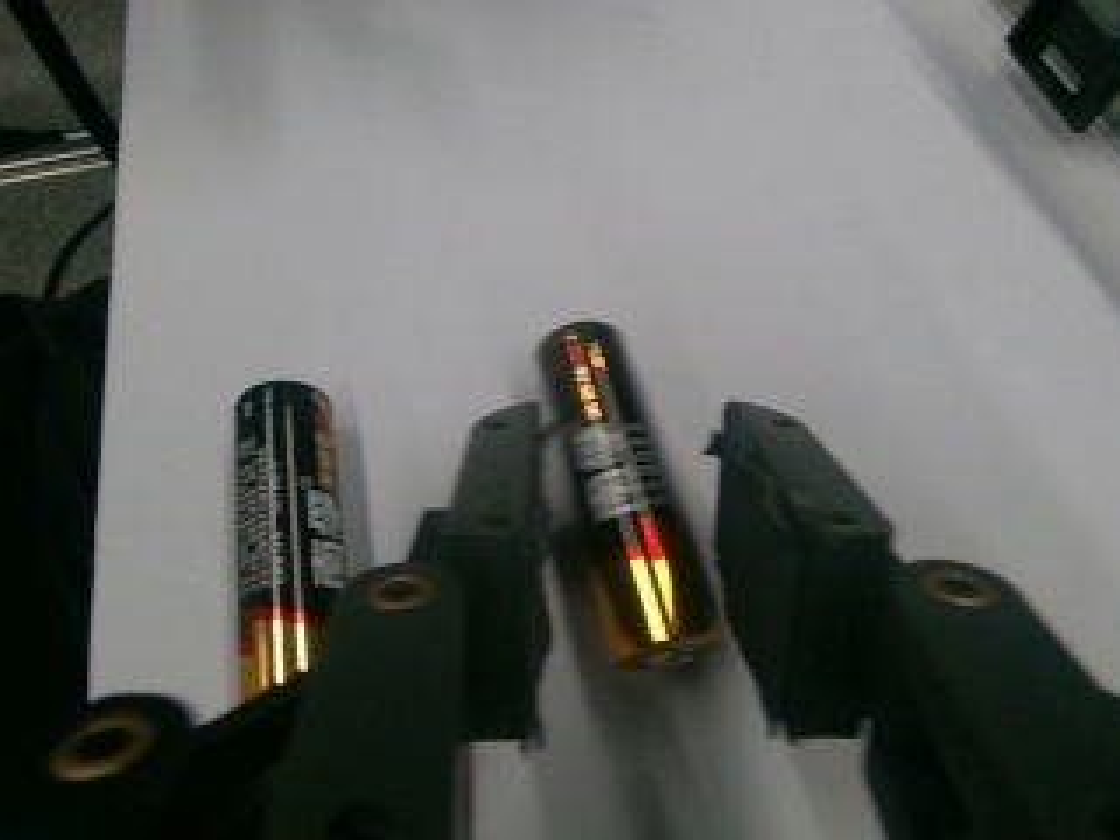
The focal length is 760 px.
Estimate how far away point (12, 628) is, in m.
0.18
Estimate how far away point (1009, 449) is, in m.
0.12
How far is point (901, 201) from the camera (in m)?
0.14
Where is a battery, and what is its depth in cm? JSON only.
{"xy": [292, 551], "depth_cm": 10.2}
